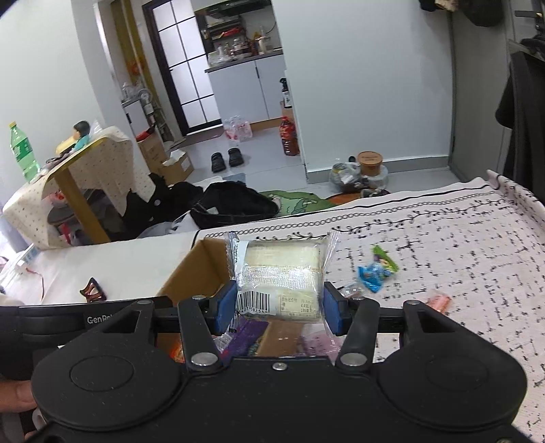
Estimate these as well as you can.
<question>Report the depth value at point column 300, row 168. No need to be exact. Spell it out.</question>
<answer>one hundred sixty-six centimetres</answer>
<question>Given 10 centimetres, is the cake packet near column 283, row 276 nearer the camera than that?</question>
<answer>no</answer>
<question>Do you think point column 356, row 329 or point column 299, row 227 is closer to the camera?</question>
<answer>point column 356, row 329</answer>
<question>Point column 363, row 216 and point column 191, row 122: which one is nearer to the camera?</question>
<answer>point column 363, row 216</answer>
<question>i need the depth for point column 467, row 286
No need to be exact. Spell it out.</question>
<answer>twenty-eight centimetres</answer>
